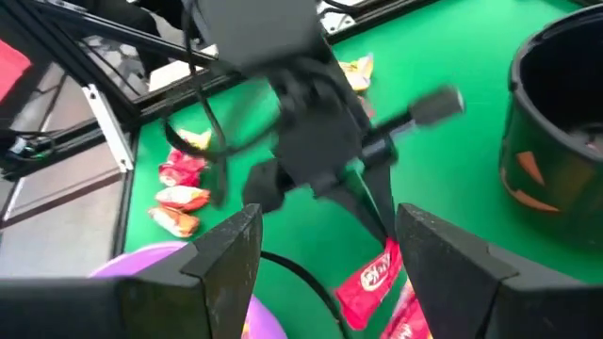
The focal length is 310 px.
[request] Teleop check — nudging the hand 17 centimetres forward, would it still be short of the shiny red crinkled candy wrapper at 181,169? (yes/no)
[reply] Yes
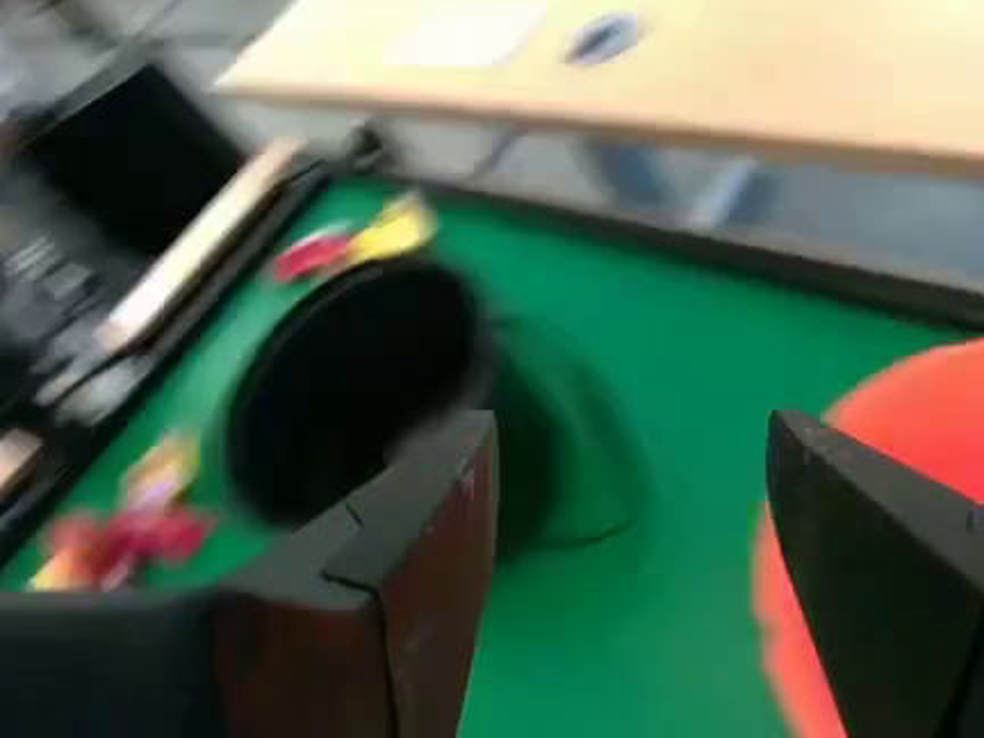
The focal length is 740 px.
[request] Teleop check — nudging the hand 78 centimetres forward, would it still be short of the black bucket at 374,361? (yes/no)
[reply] No
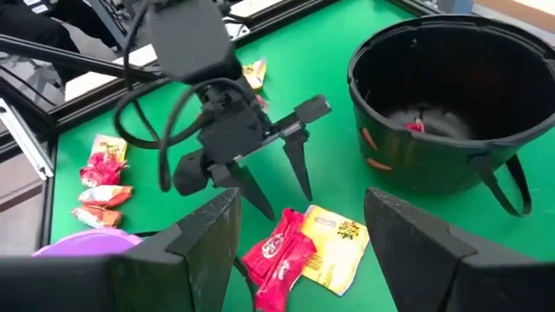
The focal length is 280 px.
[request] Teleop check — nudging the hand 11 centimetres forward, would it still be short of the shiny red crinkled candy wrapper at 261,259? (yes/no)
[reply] Yes
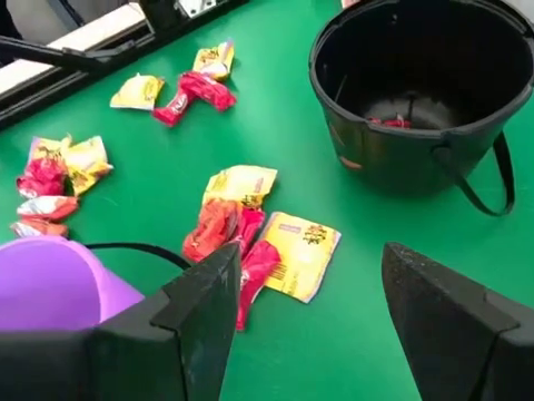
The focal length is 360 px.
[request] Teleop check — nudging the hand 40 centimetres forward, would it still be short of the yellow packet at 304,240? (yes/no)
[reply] No
